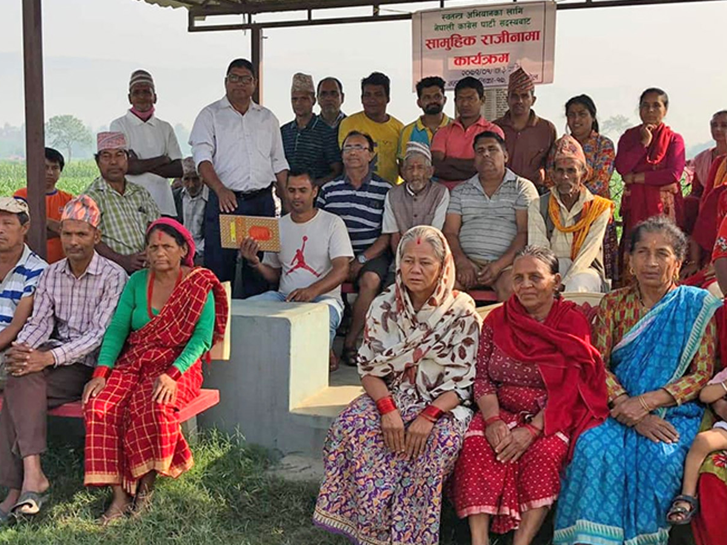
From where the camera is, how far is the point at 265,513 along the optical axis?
14.2 feet

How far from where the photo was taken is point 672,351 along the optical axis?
3879 mm

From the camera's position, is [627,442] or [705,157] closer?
[627,442]

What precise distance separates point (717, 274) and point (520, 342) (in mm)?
1260

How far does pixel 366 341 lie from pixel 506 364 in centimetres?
64

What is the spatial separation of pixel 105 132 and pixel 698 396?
416 centimetres

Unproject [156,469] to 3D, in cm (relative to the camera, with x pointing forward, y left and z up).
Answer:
(423, 95, -91)

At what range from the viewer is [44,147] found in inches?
207

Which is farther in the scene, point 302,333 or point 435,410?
point 302,333

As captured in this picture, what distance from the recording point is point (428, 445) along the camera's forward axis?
3.85 metres

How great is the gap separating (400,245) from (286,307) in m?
1.23

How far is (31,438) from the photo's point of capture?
4.36m

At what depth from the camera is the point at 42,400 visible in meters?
4.44

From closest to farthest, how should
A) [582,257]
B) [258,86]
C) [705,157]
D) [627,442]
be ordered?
[627,442]
[582,257]
[705,157]
[258,86]

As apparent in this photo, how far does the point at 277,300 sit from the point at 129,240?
1.04 meters

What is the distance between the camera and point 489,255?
6.02 metres

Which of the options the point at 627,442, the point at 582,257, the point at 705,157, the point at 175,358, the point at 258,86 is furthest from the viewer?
the point at 258,86

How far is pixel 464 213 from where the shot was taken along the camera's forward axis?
610 centimetres

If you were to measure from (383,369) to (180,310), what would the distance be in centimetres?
110

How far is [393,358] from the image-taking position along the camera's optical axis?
4.11 meters

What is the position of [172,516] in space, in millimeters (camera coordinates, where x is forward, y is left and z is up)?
(4196, 874, -1115)

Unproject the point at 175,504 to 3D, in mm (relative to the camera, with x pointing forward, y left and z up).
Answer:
(4309, 880, -1088)

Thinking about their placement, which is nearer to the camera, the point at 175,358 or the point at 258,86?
the point at 175,358
